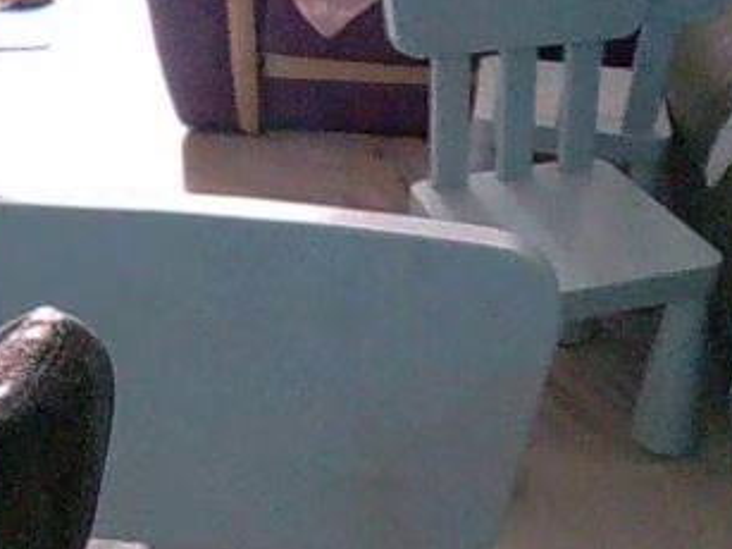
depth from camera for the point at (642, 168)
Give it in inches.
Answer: 53.9 inches.
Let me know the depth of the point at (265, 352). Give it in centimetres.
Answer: 46.4 centimetres.
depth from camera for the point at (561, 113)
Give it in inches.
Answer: 48.8 inches.
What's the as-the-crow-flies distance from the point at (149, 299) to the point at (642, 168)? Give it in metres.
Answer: 1.043 metres.
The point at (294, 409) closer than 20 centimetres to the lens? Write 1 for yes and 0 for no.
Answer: 0
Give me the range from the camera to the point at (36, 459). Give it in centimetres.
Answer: 8.0 centimetres.
